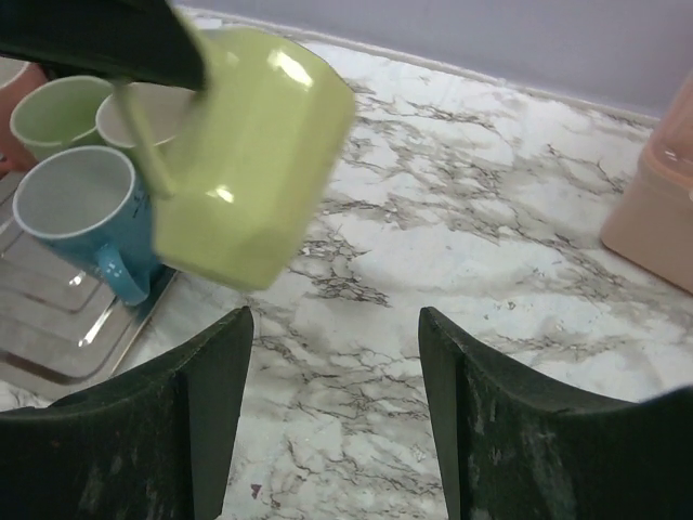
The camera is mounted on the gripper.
Which has the larger depth value, the point at (220, 129) or the point at (367, 286)? Use a full sentence.

For the point at (220, 129) versus the point at (367, 286), the deeper object is the point at (367, 286).

which is deeper the point at (343, 307) or the point at (151, 457)
Use a full sentence.

Ranking the point at (343, 307) and the point at (151, 457) by depth, the farther comes out as the point at (343, 307).

camera to the point at (543, 471) distance pls
Use centimetres. A rough figure will do. Use a full sentence.

The point at (543, 471) appears at a camera distance of 6 cm.

What's the distance to the point at (341, 256) from the camera position? Use centimetres. A rough figure will do. Use a full sentence.

The point at (341, 256) sits 39 cm from the camera.

How far from the camera would you say the point at (300, 80) is? Use centimetres. A rough figure will do. Use a full sentence.

Along the camera's viewing axis, the point at (300, 80) is 19 cm out.

